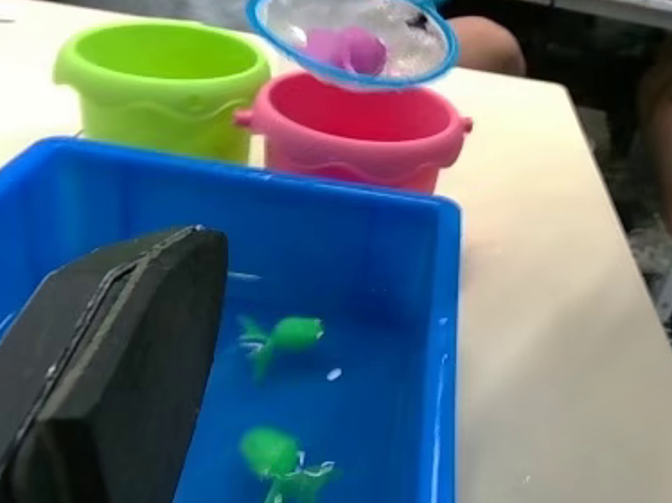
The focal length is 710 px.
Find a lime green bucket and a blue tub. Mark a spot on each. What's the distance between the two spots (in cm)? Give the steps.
Lime green bucket: pixel (162, 85), depth ≈ 36.4 cm
Blue tub: pixel (362, 259), depth ≈ 32.8 cm
Difference in the image plane ≈ 13.7 cm
Depth difference = 36.4 - 32.8 = 3.6 cm
Total distance = √(difference in the image plane² + depth difference²) = √(13.7² + 3.6²) = 14.2 cm
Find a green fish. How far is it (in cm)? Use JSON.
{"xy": [293, 335], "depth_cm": 32.2}
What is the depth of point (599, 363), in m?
0.37
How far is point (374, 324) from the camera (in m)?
0.34
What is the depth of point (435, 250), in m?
0.29
